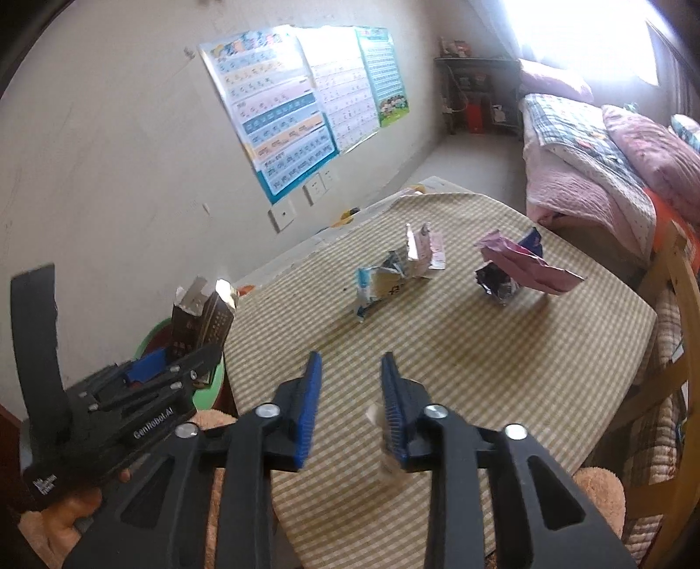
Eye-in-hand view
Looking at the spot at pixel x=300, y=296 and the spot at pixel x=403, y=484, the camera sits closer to the spot at pixel x=403, y=484.
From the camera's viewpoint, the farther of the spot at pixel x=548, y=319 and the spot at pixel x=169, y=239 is the spot at pixel x=169, y=239.
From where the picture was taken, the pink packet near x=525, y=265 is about 251 mm away.
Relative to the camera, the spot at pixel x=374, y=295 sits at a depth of 326 mm.
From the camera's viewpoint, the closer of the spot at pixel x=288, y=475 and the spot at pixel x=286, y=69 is the spot at pixel x=288, y=475.
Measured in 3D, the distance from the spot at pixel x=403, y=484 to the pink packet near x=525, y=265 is 258 mm.
